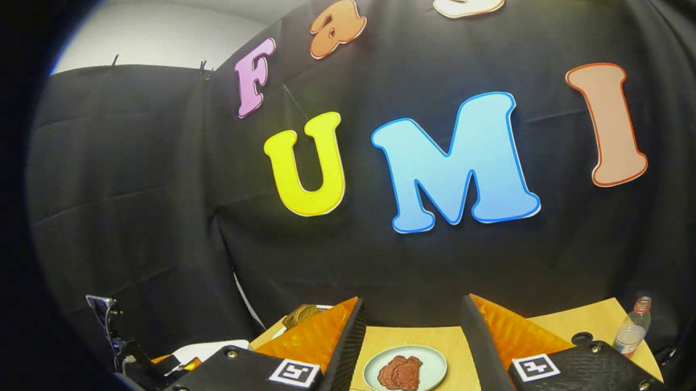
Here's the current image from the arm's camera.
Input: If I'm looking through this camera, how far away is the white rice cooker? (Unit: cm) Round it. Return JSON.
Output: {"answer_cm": null}
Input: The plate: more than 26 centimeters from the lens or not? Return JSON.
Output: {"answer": true}
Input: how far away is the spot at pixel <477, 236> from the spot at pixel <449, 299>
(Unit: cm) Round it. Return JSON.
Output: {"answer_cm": 21}
